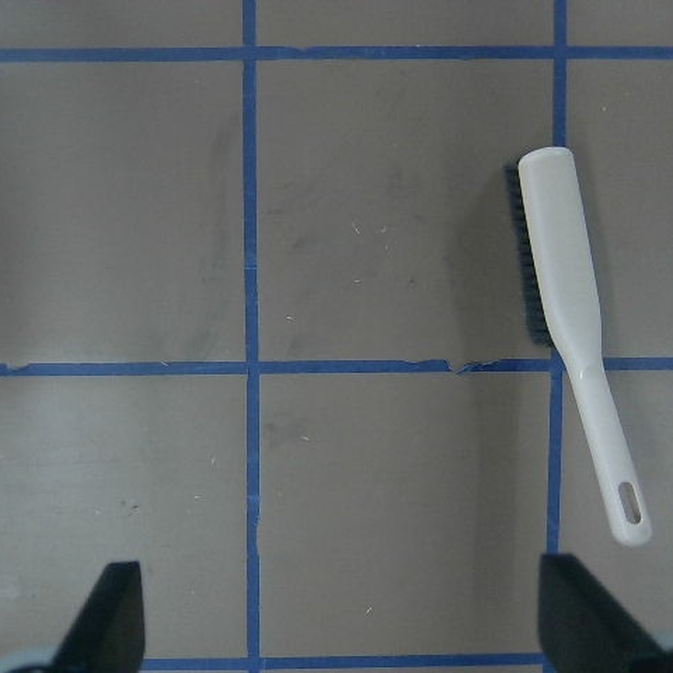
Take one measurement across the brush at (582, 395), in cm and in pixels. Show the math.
Actual size ≈ 26.7 cm
Opposite edges: (531, 152), (612, 535)
Apparent size = √((612 - 531)² + (535 - 152)²) = 391 px
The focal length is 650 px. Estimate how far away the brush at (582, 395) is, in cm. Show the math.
Distance = focal length · actual size / apparent size = 650 · 26.7 / 391 = 44.4 cm
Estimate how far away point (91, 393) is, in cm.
50.4
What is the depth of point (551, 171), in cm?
45.1
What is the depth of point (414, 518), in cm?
51.3
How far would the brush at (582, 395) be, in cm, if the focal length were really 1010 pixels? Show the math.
Distance = focal length · actual size / apparent size = 1010 · 26.7 / 391 = 69.0 cm
